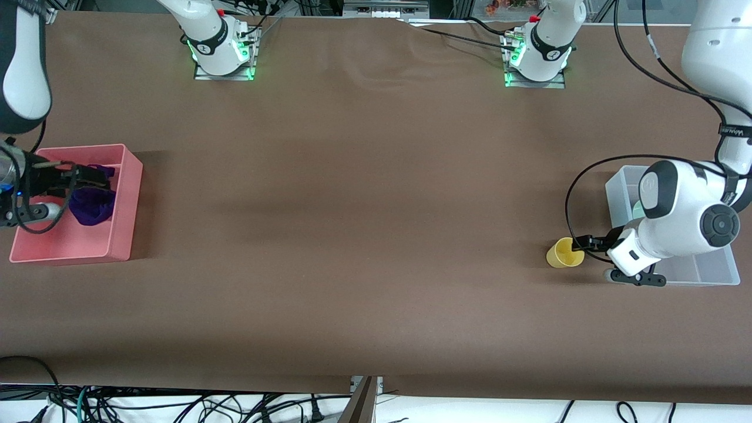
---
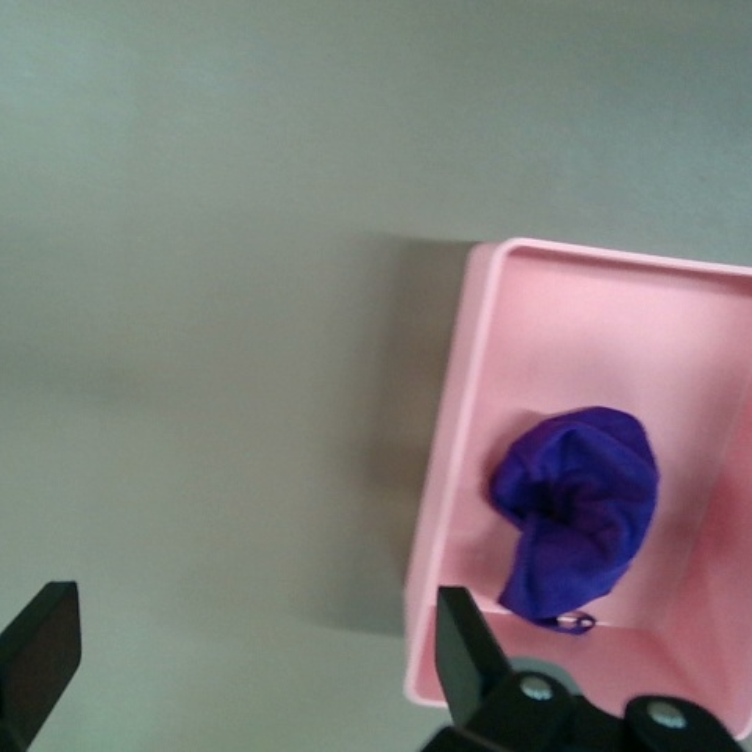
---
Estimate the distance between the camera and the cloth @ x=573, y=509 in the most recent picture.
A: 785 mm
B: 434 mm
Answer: B
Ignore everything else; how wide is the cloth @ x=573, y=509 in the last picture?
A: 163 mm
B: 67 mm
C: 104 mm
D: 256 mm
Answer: C
